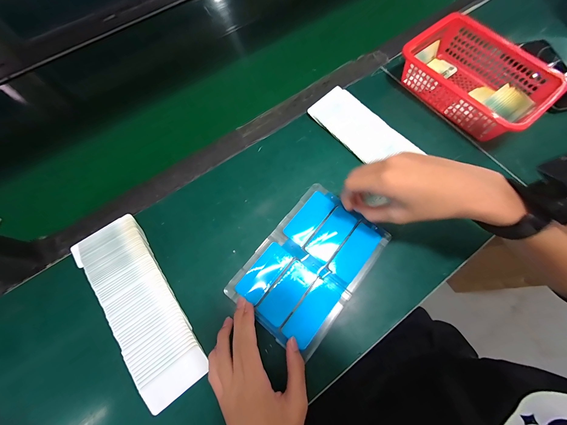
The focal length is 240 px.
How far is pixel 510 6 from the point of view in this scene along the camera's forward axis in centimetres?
57.0

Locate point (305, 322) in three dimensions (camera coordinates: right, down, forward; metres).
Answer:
(0.028, 0.138, 0.302)

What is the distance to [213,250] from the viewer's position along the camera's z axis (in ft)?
1.160

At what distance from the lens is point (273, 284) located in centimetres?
31.2

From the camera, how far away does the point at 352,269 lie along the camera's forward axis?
32.4 cm

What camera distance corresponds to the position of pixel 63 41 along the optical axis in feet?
1.835

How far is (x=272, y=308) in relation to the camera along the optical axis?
30.3 cm

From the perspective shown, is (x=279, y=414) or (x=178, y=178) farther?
(x=178, y=178)

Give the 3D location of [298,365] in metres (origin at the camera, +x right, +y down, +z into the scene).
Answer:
(0.017, 0.173, 0.270)

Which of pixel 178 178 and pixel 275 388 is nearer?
pixel 275 388

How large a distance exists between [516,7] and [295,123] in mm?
635

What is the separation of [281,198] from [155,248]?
0.200m

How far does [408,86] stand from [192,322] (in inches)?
20.85

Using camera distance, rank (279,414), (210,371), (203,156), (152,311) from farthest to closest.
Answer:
(203,156)
(152,311)
(210,371)
(279,414)

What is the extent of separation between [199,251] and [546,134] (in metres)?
0.623

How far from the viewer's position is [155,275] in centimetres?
32.9

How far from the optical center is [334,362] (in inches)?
11.49

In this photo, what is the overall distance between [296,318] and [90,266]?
29.0cm

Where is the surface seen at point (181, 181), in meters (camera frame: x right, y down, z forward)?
(-0.168, -0.050, 0.394)

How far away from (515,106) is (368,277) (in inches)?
15.22

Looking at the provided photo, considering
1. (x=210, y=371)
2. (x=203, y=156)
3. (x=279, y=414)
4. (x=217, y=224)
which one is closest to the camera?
(x=279, y=414)

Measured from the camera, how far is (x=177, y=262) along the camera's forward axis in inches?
13.46

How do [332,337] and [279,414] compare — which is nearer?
[279,414]
